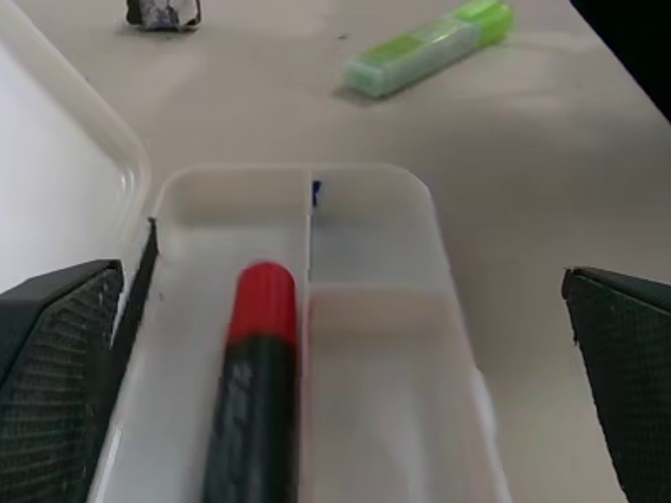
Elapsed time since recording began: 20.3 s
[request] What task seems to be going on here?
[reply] The gripper seems to be placing pens into a container or taking them out.
[request] Camera-to-surface at (47,429) range? (in cm) Answer in a sentence.
[reply] The camera is separated from the surface at (47,429) by 7.1 cm.
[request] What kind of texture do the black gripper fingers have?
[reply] Fine ridges or a mesh-like texture
[request] How much more distant than the surface at (221,465) is the pale-green highlighter near (427,44)? (in cm) Answer in a sentence.
[reply] Relative to the surface at (221,465), the pale-green highlighter near (427,44) is further back by 18.1 cm.
[request] how far away is the pale-green highlighter near (427,44) from the surface at (206,325)
(in cm) Answer in a sentence.
[reply] In the real scene, the surface at (206,325) and the pale-green highlighter near (427,44) are separated by 19.1 cm, point to point.
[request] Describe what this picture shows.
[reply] A gripper's black fingers are at the sides of the view, with a divided white container holding a black marker with a red cap, and a green highlighter-like object on the pale surface beyond it.
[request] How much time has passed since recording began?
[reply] 20.3 seconds
[request] which is nearer, the surface at (533,39) or the surface at (199,271)
Answer in a sentence.
[reply] Checking the surface at (533,39) against the surface at (199,271), the one with less depth is the surface at (199,271).
